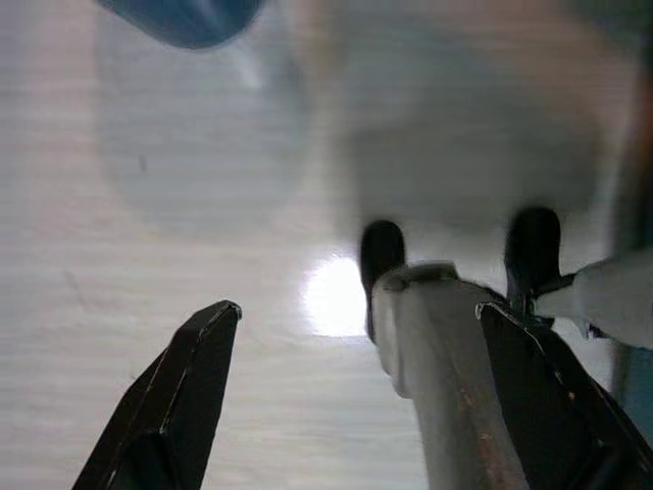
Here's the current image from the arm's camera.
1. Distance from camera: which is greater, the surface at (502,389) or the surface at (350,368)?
surface at (350,368)
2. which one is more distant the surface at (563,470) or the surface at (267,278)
surface at (267,278)
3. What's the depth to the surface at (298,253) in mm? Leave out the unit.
641
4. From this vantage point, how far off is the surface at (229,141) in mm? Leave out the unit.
630
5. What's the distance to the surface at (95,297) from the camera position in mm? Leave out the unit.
697
